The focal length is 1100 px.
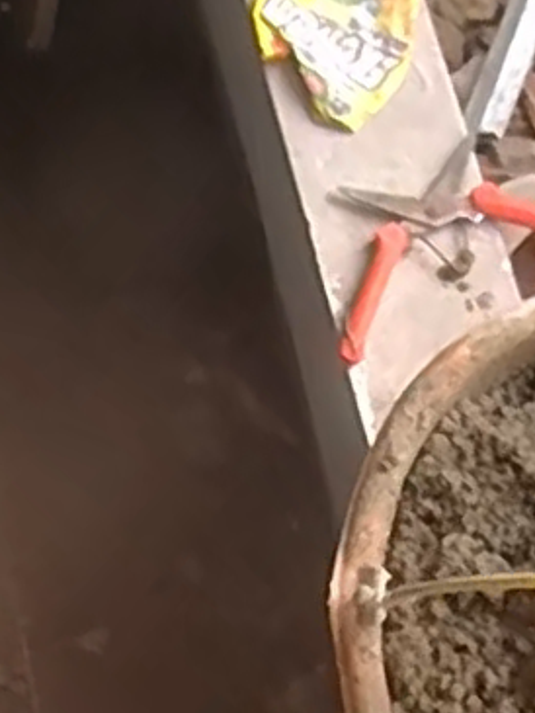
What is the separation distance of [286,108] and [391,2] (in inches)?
3.99

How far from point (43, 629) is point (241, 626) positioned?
225mm

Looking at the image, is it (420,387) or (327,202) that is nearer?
(420,387)

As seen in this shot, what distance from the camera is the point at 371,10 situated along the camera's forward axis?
0.789m

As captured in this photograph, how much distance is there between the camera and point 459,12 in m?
1.452

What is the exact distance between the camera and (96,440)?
128.6 centimetres

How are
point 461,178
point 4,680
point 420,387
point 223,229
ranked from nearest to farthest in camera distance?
1. point 420,387
2. point 461,178
3. point 4,680
4. point 223,229

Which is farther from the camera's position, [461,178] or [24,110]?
[24,110]

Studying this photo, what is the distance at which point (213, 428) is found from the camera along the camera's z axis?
1287 millimetres

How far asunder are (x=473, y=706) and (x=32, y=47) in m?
1.184

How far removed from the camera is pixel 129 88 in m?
1.402

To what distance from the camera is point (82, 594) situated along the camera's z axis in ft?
4.074

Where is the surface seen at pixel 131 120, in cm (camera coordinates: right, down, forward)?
(-17.0, -29.3, 139.4)

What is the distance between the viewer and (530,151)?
51.55 inches

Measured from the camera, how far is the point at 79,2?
4.675 feet

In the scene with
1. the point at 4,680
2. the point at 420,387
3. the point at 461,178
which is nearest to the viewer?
the point at 420,387

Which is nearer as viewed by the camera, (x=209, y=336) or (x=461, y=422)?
(x=461, y=422)

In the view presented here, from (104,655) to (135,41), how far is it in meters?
0.754

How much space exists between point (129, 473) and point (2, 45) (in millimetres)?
588

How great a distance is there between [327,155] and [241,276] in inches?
21.59

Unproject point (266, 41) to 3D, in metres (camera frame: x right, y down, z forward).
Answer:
(-0.002, -0.217, 0.785)

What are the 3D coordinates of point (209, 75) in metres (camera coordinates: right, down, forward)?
(-0.071, -0.339, 1.367)

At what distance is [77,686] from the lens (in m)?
1.205
